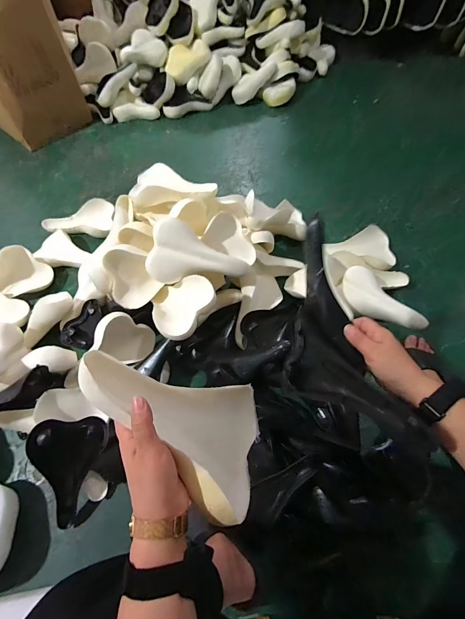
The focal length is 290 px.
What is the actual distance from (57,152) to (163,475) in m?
1.598

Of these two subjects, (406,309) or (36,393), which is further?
(406,309)

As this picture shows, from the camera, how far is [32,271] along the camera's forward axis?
95.8 centimetres

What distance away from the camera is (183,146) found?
1.380 meters

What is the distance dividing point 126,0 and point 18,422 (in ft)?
7.106

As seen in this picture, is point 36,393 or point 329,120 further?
point 329,120

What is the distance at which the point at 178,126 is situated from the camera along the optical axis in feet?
4.818

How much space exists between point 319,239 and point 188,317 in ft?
1.185

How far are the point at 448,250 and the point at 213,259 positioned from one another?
915 mm

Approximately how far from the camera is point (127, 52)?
1435 millimetres

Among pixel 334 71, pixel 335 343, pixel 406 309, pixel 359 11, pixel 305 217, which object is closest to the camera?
pixel 335 343

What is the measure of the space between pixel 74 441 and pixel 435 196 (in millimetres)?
1426

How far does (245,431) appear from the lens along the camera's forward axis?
0.420 metres

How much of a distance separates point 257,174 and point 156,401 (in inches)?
45.50

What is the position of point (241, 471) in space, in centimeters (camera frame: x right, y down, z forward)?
(1.2, 21.9, 39.4)

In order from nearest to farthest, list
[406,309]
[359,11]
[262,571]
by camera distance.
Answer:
[262,571] → [406,309] → [359,11]

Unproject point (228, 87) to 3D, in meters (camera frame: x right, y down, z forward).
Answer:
(-0.020, -1.151, 1.511)

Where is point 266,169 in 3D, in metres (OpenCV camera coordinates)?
(0.148, -0.604, 1.258)

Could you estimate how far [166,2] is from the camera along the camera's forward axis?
138.7cm

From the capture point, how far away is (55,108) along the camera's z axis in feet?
4.375

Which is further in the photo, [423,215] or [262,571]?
[423,215]

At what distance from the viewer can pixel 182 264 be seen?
714 millimetres

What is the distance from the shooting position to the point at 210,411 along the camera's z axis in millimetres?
388
